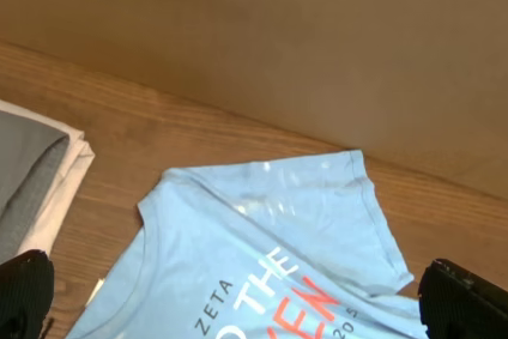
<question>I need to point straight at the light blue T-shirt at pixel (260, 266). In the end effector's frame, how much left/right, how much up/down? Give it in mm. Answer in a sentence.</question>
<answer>In the gripper's frame, pointing the fingers straight at the light blue T-shirt at pixel (260, 266) calls for a shift of 23 mm to the right and 259 mm down.</answer>
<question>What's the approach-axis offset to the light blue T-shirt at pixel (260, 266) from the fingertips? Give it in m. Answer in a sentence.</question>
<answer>The approach-axis offset between the TCP and the light blue T-shirt at pixel (260, 266) is 0.264 m.</answer>
